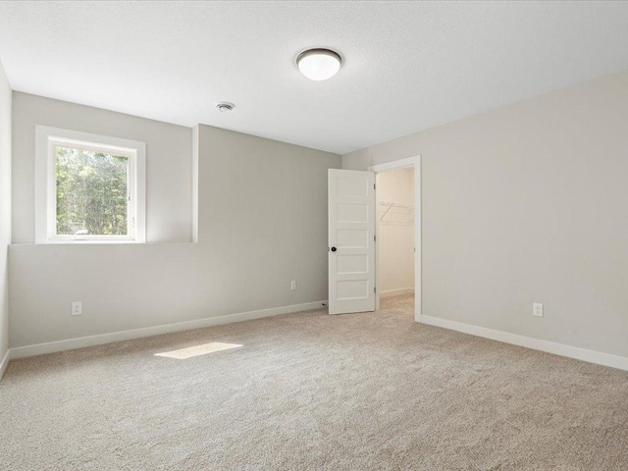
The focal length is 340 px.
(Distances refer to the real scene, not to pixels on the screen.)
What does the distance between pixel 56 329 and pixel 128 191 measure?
155 centimetres

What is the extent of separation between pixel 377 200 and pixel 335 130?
1.28 m

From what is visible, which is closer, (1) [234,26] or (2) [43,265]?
(1) [234,26]

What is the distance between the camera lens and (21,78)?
2.89m

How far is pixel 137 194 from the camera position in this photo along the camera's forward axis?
12.5 ft

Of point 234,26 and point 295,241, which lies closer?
point 234,26

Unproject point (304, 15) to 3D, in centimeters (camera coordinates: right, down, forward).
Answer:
(-6, -136, 208)

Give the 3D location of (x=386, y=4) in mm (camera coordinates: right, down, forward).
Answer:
(425, -1363, 1987)

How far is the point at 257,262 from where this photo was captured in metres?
4.57

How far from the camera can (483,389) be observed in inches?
93.5

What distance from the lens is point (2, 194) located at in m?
2.69

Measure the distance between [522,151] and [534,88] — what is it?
58 cm

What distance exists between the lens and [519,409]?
2088mm

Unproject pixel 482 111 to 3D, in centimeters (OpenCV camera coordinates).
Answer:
(181, -134, 363)

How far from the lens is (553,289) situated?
3129 mm

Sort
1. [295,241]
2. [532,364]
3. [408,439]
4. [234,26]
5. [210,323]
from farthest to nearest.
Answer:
[295,241]
[210,323]
[532,364]
[234,26]
[408,439]

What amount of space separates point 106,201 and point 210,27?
7.82 ft

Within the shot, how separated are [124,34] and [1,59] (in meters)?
1.17

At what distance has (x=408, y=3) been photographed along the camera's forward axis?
6.48 ft

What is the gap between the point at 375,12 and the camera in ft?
6.74

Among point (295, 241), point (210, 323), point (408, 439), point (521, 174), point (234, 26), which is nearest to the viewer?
point (408, 439)

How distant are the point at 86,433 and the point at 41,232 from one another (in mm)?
2265

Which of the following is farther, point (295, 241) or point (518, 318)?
point (295, 241)
